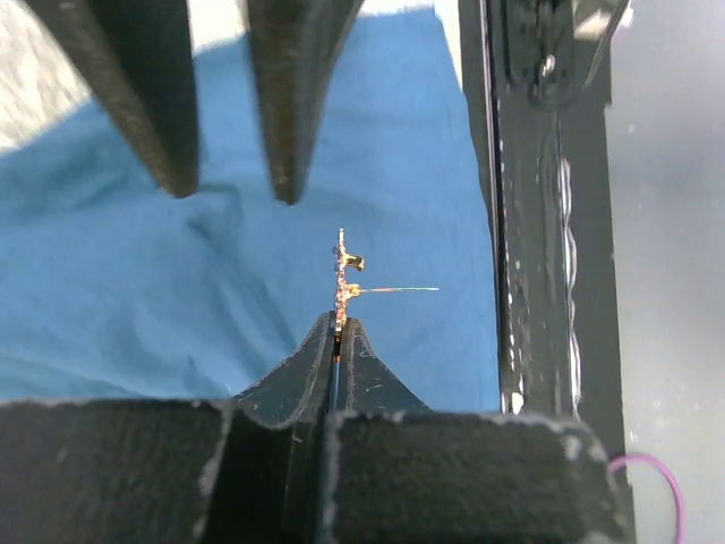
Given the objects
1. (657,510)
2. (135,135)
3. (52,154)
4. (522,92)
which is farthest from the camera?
(657,510)

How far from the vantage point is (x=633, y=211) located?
0.437m

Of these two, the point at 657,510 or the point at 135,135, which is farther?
the point at 657,510

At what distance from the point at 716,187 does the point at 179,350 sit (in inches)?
21.16

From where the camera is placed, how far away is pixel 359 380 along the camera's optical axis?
0.090 m

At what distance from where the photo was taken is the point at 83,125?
0.295m

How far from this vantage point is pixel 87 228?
274 millimetres

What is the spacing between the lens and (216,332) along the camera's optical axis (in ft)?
0.942

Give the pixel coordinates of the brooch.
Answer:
(342, 278)

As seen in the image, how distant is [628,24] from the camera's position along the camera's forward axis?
0.436 meters

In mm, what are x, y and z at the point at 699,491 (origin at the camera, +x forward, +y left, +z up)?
(454, -350, -223)

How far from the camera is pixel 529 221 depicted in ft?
1.358

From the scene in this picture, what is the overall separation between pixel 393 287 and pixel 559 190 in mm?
187

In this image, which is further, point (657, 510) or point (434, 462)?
point (657, 510)

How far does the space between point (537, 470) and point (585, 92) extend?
0.481 metres

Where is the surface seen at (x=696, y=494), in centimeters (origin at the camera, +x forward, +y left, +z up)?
(45.2, -34.5, -22.6)

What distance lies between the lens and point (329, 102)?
0.372m

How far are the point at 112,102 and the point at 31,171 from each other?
258mm
